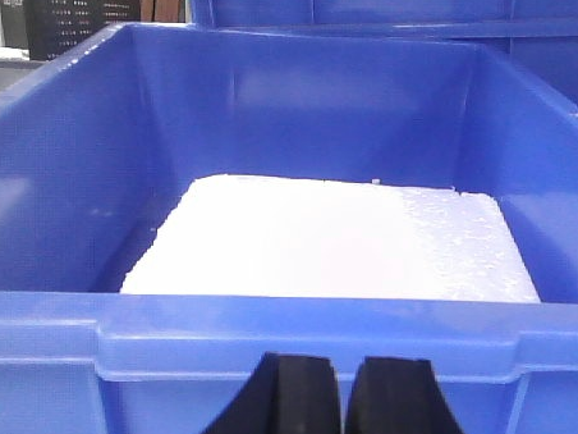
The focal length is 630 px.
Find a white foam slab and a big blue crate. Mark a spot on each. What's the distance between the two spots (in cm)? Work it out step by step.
White foam slab: at (335, 238), depth ≈ 43.1 cm
Big blue crate: at (317, 329), depth ≈ 17.6 cm
Difference in the image plane ≈ 3.5 cm
Depth difference = 43.1 − 17.6 = 25.5 cm
Straight-line distance = √(difference in the image plane² + depth difference²) = √(3.5² + 25.5²) = 25.7 cm
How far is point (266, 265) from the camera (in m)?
0.392
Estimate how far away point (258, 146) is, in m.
0.639
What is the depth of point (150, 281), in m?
0.372
